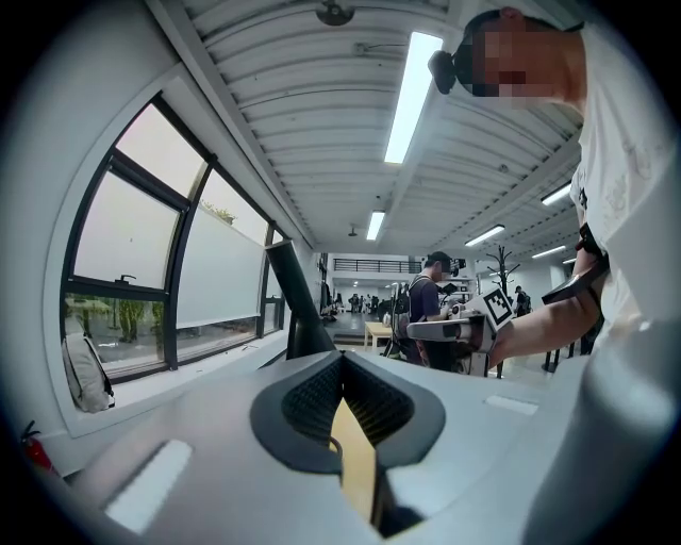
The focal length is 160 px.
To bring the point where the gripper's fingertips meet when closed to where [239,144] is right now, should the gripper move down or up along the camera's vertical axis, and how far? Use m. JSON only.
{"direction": "up", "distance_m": 1.432}

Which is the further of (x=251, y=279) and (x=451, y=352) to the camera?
(x=251, y=279)

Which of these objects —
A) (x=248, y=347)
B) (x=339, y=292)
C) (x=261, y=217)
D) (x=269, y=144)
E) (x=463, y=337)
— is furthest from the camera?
(x=339, y=292)

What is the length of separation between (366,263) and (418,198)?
2554 mm

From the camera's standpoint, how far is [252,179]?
1.757 metres

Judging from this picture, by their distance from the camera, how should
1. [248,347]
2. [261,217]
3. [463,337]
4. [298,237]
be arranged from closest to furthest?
[463,337] → [248,347] → [261,217] → [298,237]

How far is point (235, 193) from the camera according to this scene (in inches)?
72.30

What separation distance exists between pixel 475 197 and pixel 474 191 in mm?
198

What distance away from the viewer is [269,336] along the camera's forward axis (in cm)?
271.9

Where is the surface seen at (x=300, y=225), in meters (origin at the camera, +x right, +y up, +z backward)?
(-0.885, 1.044, -3.468)

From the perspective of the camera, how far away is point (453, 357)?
0.223 m

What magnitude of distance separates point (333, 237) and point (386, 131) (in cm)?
327.6

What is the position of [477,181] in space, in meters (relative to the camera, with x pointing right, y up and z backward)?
(2.046, 1.350, -1.780)

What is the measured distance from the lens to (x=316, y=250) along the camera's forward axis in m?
4.805

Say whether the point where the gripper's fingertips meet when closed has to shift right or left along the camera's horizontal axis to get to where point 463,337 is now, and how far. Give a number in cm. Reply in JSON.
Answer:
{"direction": "right", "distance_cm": 19.2}

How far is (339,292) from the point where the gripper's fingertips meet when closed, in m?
4.852

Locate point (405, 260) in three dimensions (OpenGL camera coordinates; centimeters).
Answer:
(197.9, 34.4, -463.2)

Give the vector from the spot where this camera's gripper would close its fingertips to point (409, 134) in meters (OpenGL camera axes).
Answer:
(0.597, 1.259, -0.984)

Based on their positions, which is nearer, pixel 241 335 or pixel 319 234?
pixel 241 335

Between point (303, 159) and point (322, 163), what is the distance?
26.0 cm

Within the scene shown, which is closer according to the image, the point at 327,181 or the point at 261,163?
the point at 261,163

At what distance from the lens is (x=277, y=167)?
195.7cm

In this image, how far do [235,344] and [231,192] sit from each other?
2076 mm

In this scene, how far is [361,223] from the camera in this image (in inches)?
141.05

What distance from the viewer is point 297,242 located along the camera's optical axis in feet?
12.573

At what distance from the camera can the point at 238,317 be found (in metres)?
2.071

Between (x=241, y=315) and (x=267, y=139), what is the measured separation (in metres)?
2.389
